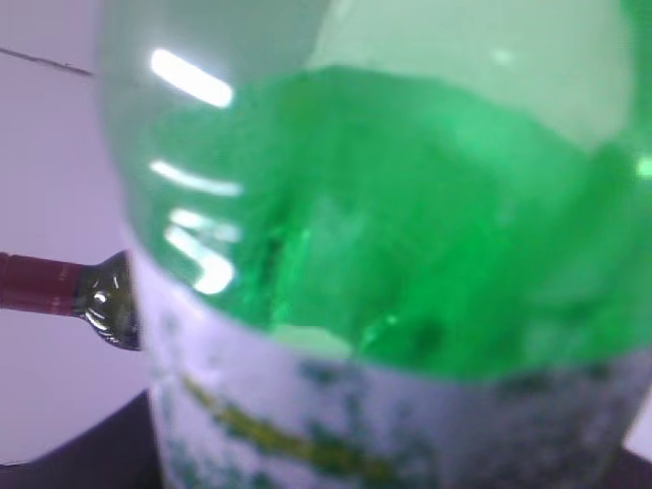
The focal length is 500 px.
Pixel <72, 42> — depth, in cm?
Maybe 36.2 cm.
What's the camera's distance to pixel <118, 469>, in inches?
Maybe 2.5 in.
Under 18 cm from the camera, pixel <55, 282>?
No.
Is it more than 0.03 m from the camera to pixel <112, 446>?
Yes.
